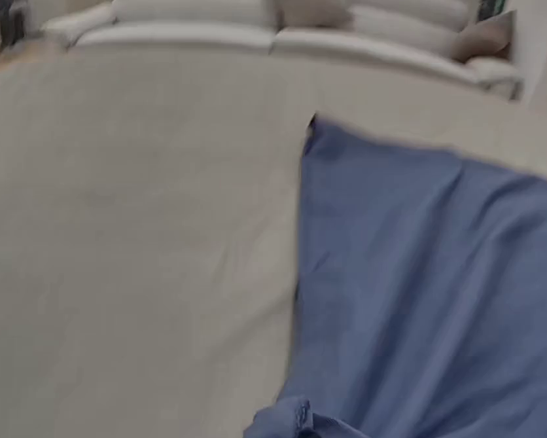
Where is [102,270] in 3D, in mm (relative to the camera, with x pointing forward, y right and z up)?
(267, -133, -36)

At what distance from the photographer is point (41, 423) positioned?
0.552ft

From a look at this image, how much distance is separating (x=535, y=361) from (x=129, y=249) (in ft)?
1.109

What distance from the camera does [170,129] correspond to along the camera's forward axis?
47.6cm

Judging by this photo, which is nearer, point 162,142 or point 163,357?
point 163,357

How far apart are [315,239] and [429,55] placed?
83.47 inches

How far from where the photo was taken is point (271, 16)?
6.928ft

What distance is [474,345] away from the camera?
0.238m

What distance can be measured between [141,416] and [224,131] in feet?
1.209

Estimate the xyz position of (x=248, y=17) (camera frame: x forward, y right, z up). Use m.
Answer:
(2.119, -0.160, 1.260)

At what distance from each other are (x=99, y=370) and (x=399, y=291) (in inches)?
8.64

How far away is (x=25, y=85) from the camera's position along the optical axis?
2.203 ft

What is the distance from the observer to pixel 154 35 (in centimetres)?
180.2

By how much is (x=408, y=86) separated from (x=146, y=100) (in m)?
0.579

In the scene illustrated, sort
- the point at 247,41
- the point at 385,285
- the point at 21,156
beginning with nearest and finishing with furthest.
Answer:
the point at 385,285 < the point at 21,156 < the point at 247,41

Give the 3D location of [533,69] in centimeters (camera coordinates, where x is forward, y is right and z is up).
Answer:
(154.6, 132.8, 83.2)

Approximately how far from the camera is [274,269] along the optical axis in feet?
0.929

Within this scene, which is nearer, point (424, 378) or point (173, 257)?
point (424, 378)

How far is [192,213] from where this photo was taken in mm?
331

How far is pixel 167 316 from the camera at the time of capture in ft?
0.787

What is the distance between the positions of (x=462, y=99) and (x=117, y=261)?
869mm

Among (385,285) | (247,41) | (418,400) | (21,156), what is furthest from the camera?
(247,41)

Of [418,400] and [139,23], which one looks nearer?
[418,400]
